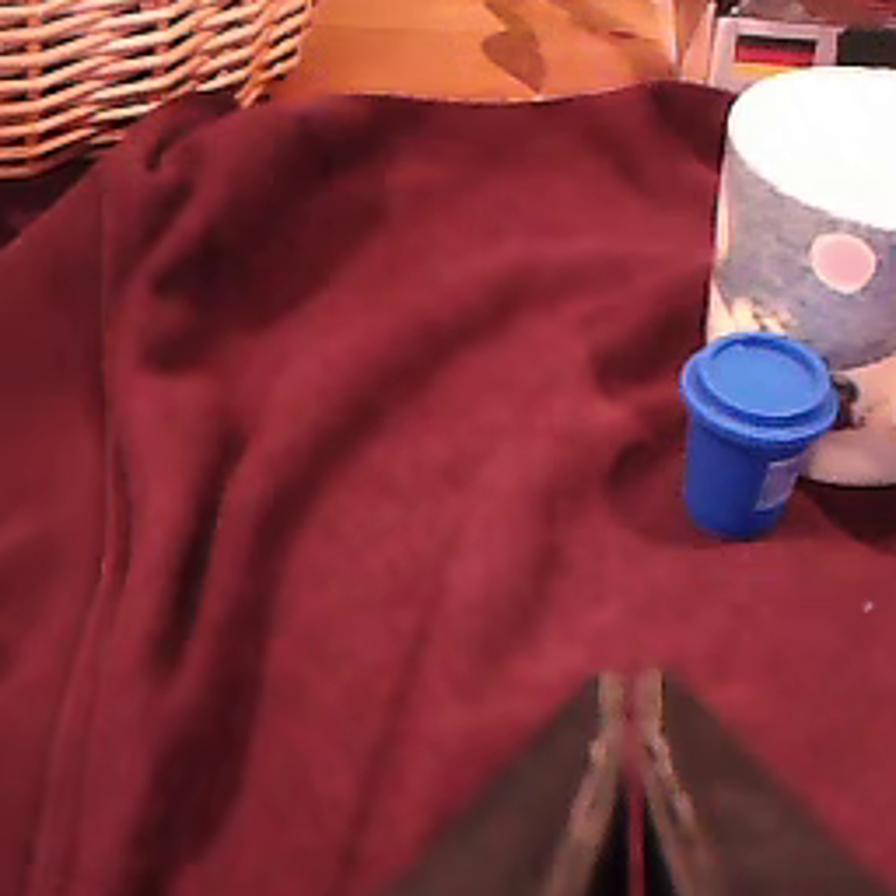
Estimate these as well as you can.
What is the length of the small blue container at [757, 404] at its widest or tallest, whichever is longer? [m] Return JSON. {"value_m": 0.048}
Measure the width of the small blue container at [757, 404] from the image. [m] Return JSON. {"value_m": 0.030}
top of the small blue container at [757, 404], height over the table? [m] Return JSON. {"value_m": 0.043}
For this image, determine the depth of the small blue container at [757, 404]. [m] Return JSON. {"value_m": 0.357}
